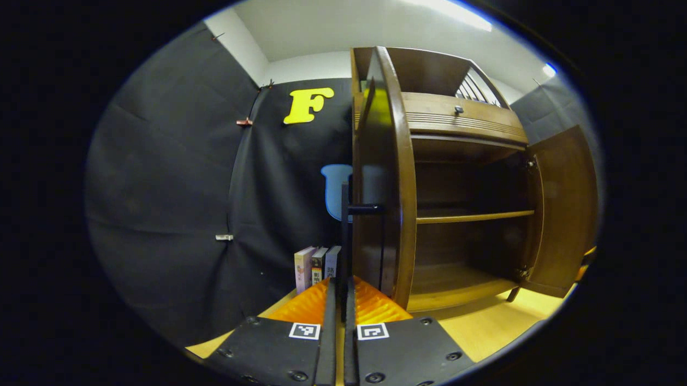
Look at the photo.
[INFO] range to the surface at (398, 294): 9.9cm
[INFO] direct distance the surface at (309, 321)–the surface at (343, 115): 99.7cm
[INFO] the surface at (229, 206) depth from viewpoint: 74.2cm
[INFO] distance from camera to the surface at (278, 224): 82.8cm
